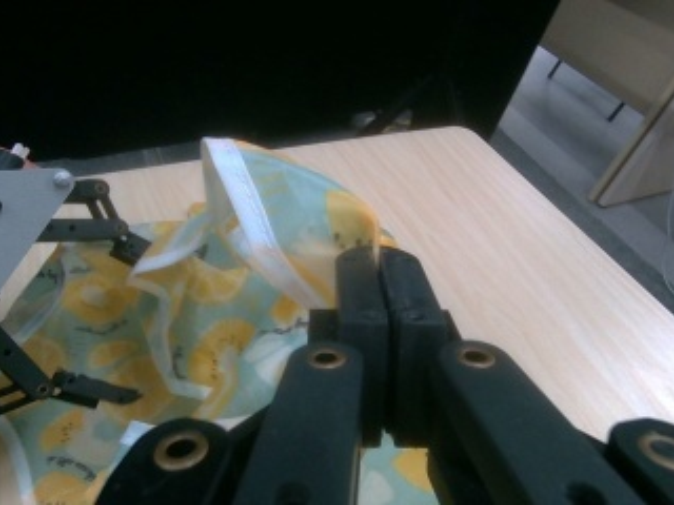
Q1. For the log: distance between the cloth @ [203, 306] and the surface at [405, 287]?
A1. 212 mm

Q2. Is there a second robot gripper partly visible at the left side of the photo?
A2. Yes, there is.

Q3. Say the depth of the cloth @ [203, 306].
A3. 279 mm

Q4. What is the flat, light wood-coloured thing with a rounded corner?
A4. A table top

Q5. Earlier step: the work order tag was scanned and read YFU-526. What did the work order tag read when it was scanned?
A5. YFU-526

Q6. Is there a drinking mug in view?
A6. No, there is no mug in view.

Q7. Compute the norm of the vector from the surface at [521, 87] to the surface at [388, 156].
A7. 2113 mm

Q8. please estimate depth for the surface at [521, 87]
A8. 2305 mm

